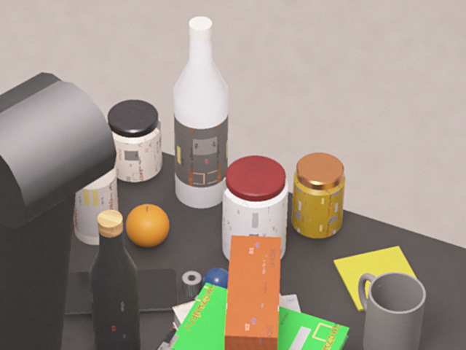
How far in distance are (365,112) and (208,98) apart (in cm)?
146.0

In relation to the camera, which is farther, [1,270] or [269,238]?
[269,238]

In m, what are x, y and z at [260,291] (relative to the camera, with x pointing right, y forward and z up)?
(0.033, 1.837, -0.141)

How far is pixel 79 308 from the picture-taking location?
6.653ft

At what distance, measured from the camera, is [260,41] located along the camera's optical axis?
3676 millimetres

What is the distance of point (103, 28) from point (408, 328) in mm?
1944

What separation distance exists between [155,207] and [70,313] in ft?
0.65

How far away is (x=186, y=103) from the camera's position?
2065 millimetres

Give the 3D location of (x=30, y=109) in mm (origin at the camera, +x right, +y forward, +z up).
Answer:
(-179, 1336, 58)

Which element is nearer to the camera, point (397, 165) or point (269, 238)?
point (269, 238)

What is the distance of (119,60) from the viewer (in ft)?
11.86

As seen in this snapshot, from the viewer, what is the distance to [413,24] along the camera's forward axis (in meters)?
3.73

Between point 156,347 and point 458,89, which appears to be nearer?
point 156,347

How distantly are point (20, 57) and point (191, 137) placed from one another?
1.60 m

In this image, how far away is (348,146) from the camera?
3390mm

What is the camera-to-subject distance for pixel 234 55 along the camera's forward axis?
3635 millimetres

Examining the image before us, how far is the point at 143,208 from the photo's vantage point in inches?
82.86

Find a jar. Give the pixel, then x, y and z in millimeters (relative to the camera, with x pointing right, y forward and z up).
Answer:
[254,200], at (28, 2007, -34)
